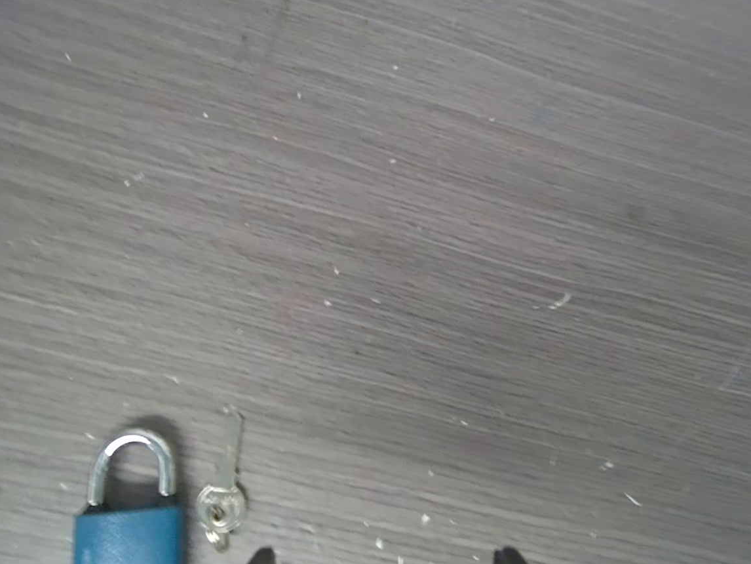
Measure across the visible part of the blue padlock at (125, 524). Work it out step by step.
Actual size ≈ 3.8 cm
Edges: (75, 524), (182, 524)
Size in pixels = 182 − 75 = 107 px
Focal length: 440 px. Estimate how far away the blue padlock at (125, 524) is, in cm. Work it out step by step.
Distance from the camera = focal length × actual size / size in pixels = 440 × 3.8 / 107 = 15.6 cm
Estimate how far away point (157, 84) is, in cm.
20.6
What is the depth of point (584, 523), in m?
0.196
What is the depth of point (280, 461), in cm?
18.6
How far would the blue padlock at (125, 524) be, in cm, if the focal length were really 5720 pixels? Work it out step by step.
Distance from the camera = focal length × actual size / size in pixels = 5720 × 3.8 / 107 = 203.1 cm
